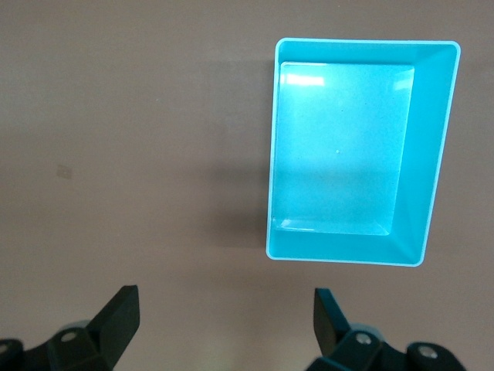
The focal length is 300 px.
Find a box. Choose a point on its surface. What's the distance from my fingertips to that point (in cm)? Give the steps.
Where the fingertips would meet: pixel (229, 295), depth ≈ 16.4 cm
Box: pixel (435, 154), depth ≈ 42.5 cm
Forward = object depth − fingertip depth = 42.5 − 16.4 = 26.1 cm
Right of the fingertips ≈ 27.9 cm
Down from the fingertips ≈ -10.5 cm
Distance = √(forward² + right² + down²) = √(26.1² + 27.9² + (-10.5)²) = 39.6 cm
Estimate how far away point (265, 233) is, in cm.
56.2
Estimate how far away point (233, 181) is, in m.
0.55
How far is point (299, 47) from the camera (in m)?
0.42
